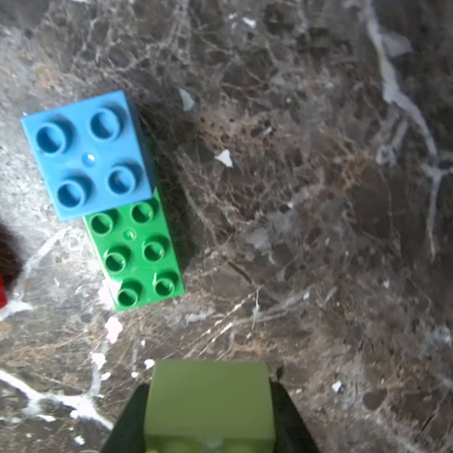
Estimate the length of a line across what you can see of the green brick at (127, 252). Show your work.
Real span ≈ 2.9 cm
Edges: (100, 260), (171, 241)
Span in pixels = √((171 - 100)² + (260 - 241)²) = 73 px
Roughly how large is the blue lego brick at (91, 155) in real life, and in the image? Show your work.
Real span ≈ 3.3 cm
Edges: (39, 170), (144, 142)
Span in pixels = √((144 - 39)² + (170 - 142)²) = 109 px
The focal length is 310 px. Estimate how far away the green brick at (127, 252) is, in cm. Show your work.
Depth = focal length · real span / span in pixels = 310 · 2.9 / 73 = 12.3 cm
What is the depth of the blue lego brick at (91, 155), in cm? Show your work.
Depth = focal length · real span / span in pixels = 310 · 3.3 / 109 = 9.4 cm
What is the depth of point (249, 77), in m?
0.131
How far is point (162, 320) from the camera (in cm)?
16.5
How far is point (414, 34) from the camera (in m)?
0.131
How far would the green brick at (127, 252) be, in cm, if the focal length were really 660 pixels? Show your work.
Depth = focal length · real span / span in pixels = 660 · 2.9 / 73 = 26.2 cm
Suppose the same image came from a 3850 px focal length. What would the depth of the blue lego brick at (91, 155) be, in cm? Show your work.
Depth = focal length · real span / span in pixels = 3850 · 3.3 / 109 = 116.6 cm
